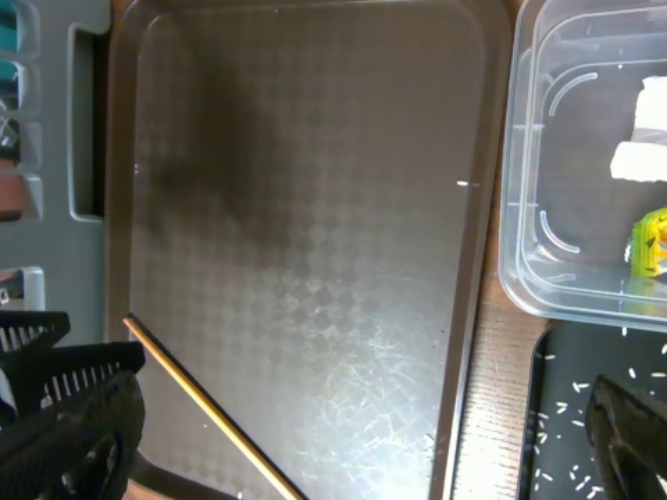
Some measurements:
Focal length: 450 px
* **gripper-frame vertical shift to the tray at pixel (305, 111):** Up: 2.7 centimeters
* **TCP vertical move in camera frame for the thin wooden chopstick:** Down
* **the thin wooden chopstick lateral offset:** Left: 9.5 centimeters
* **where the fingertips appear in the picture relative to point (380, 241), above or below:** Below
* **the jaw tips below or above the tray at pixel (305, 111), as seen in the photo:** Below
